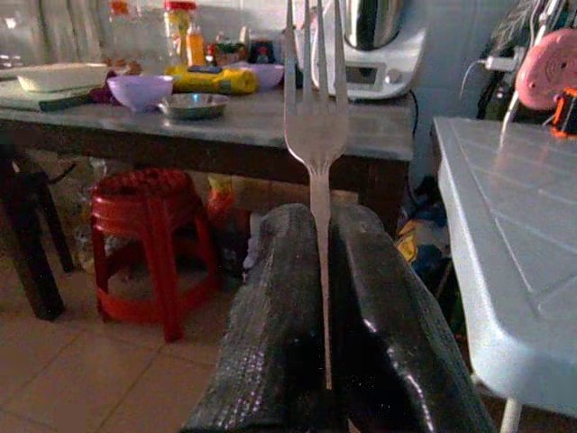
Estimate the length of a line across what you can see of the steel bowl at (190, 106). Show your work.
True size ≈ 13.3 cm
Endpoints: (159, 106), (224, 106)
Size in the image = 224 − 159 = 65 px
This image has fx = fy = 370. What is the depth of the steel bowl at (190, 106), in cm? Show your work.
Depth = focal length × true size / size in the image = 370 × 13.3 / 65 = 75.7 cm
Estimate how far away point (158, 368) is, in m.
1.044
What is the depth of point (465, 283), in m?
0.296
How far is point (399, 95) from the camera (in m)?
0.934
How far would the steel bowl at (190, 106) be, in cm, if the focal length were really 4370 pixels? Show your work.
Depth = focal length × true size / size in the image = 4370 × 13.3 / 65 = 894.2 cm
